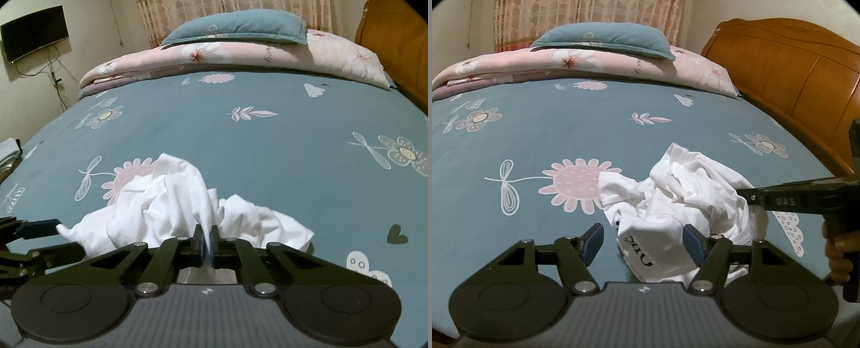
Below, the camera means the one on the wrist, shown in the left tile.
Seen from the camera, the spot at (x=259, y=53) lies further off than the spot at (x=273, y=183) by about 40.6 centimeters.
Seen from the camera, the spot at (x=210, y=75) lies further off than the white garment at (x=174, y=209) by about 65.7 centimeters.
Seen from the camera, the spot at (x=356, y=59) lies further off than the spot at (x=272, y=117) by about 12.4 centimeters.
